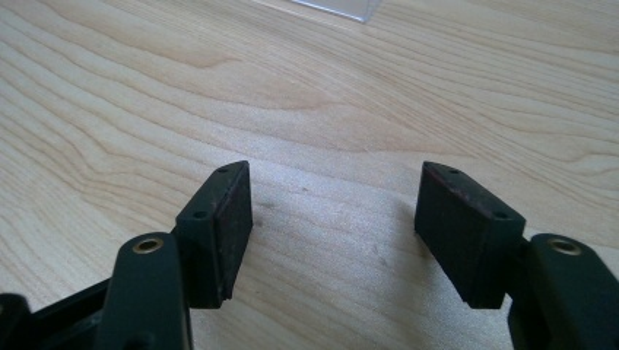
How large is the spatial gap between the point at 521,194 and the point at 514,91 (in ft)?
0.171

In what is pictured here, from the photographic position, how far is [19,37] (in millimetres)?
155

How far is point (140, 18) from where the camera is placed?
16.2 centimetres

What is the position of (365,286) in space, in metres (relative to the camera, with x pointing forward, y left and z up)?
(0.099, -0.018, -0.035)

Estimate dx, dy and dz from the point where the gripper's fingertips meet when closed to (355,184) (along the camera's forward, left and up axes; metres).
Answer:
(0.004, -0.008, 0.003)

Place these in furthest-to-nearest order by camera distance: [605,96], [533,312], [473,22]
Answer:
[473,22] → [605,96] → [533,312]

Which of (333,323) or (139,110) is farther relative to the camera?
(139,110)

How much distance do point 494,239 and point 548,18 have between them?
0.160 metres

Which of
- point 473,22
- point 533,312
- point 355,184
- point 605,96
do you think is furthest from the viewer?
point 473,22

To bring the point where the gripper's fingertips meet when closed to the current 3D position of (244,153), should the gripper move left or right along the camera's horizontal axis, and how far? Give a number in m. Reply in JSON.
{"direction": "left", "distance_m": 0.034}

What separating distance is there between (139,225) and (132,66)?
8.0 cm

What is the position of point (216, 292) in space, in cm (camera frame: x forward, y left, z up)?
(6.9, 2.0, -2.6)

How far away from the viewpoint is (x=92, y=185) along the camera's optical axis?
116mm

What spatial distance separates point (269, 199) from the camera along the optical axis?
0.373 feet

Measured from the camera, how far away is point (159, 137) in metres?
0.127

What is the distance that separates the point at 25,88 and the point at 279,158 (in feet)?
0.392

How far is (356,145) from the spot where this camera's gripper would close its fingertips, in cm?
2.4

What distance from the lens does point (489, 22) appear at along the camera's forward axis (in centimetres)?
16.2

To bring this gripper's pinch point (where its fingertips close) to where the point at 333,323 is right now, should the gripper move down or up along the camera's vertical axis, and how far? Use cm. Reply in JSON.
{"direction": "down", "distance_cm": 3.7}

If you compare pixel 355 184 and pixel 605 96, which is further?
pixel 605 96

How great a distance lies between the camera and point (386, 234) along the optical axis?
107mm

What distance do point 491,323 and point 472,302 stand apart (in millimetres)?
30

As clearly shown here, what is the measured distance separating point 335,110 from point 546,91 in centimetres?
9.5

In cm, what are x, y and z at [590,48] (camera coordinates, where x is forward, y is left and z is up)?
(15.2, -13.6, 6.1)

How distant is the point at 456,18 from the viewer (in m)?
0.164

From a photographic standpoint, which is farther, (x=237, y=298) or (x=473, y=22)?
(x=473, y=22)

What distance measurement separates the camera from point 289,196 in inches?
4.50
